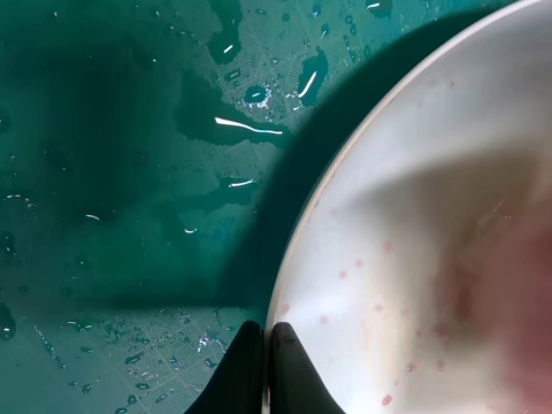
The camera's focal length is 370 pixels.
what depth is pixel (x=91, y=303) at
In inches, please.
I'd estimate 3.7 inches.
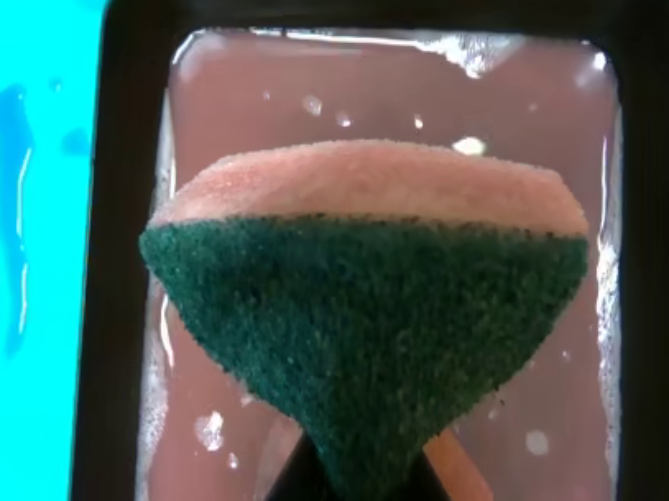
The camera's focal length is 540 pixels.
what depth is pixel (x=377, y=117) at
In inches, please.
I'd estimate 7.9 inches.
